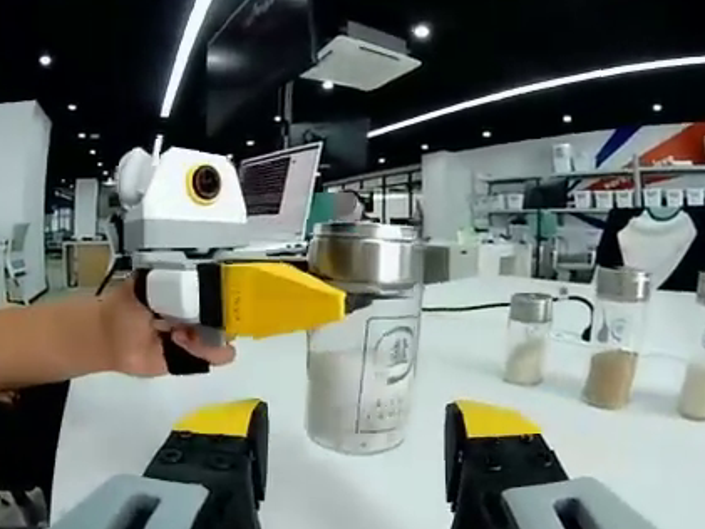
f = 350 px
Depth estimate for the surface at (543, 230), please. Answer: Close to 131.7in.
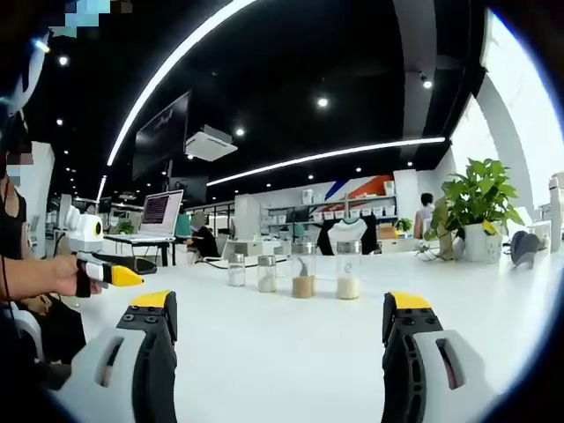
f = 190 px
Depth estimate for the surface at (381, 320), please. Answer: Close to 8.5in.
